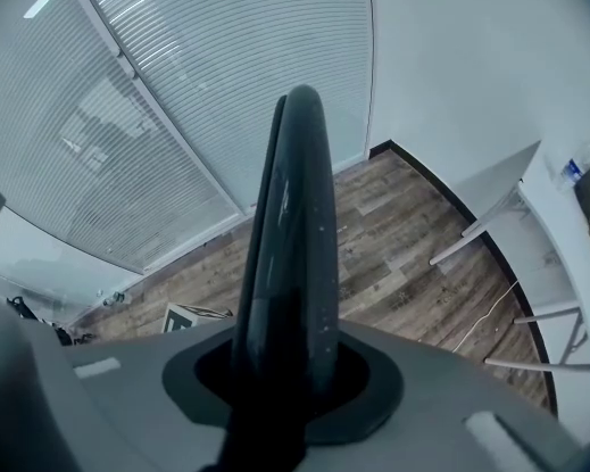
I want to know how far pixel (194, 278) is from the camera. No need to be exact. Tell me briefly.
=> Maybe 1.19 m.
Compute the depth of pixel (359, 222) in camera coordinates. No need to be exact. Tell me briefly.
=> Estimated at 1.20 m.
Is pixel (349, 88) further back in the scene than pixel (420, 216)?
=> no
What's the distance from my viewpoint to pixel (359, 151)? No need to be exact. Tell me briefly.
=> About 1.31 m from the camera.
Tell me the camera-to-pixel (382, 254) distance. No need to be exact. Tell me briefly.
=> The camera is 1.09 m from pixel (382, 254).
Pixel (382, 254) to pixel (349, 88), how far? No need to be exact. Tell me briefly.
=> It's about 1.07 m.
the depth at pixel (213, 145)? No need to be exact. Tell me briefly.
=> Estimated at 0.77 m.
